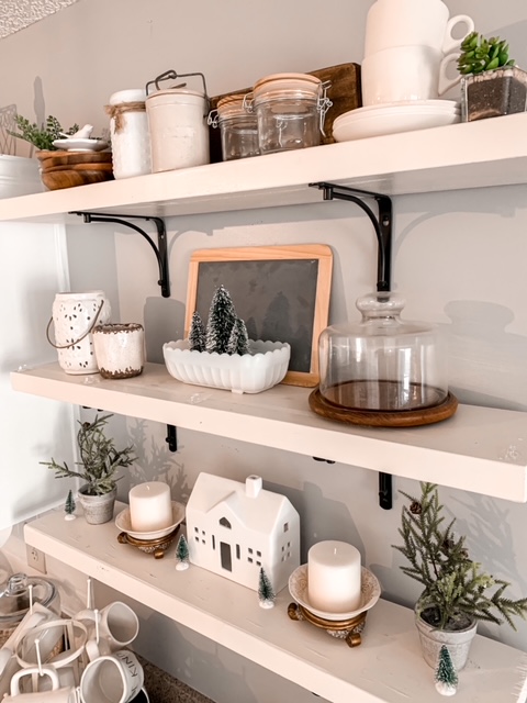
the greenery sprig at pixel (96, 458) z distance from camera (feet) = 5.3
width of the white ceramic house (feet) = 0.5
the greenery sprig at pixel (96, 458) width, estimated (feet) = 0.5
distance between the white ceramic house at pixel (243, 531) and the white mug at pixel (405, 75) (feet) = 2.4
